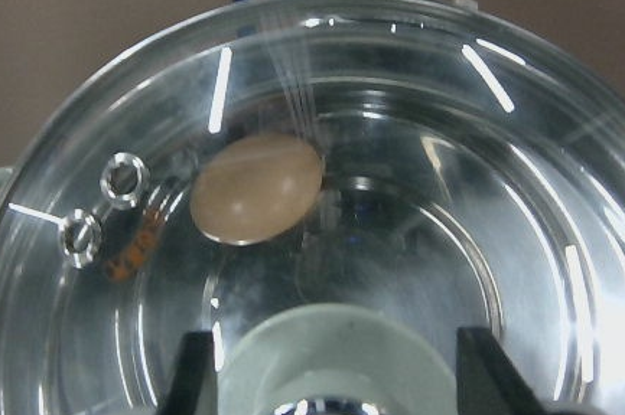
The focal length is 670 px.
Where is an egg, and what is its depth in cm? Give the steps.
Pixel: (257, 186)
Opposite edges: (194, 219), (319, 157)
Size in pixels = sqrt((319 - 194)^2 + (219 - 157)^2) = 140 px
True size ≈ 5.8 cm
Depth = focal length * true size / size in pixels = 670 * 5.8 / 140 = 27.8 cm
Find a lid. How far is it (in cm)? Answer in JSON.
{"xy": [513, 180], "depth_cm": 25.7}
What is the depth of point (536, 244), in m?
0.265
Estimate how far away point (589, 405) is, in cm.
25.3
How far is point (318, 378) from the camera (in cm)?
17.8
